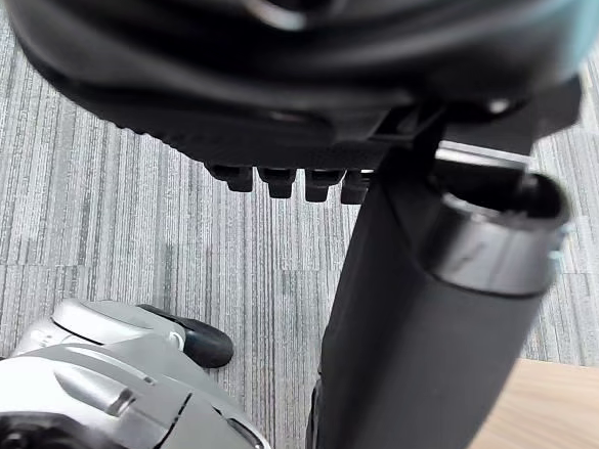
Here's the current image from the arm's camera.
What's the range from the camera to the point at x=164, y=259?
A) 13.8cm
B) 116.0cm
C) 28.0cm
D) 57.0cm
D)
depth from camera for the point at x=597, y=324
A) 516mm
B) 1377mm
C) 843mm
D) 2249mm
C)
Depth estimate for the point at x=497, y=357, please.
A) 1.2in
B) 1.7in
B)
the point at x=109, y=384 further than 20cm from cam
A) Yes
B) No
B)
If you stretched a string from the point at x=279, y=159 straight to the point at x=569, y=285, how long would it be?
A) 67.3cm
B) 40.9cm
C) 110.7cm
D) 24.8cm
C)
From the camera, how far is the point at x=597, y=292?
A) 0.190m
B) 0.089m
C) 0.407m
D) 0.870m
D)
